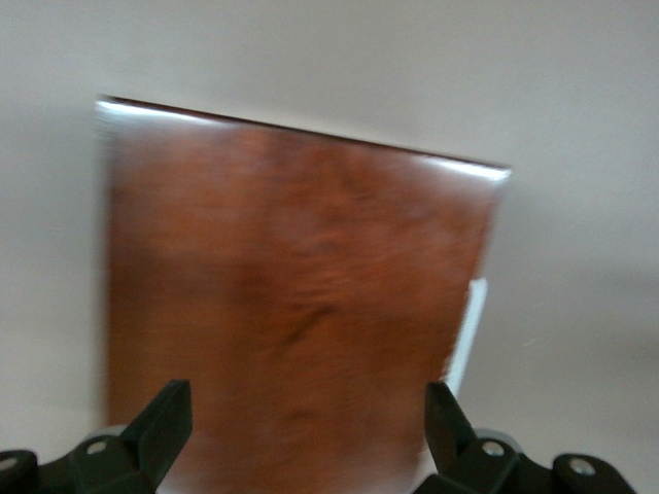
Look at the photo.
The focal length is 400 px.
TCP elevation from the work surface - 33.0 centimetres.
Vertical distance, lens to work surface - 47.2 centimetres.
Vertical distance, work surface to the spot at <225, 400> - 21.3 centimetres.
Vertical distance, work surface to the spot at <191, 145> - 21.2 centimetres.
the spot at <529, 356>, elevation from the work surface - 0.0 centimetres.
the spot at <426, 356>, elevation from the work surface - 21.3 centimetres.
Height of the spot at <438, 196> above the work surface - 21.1 centimetres.
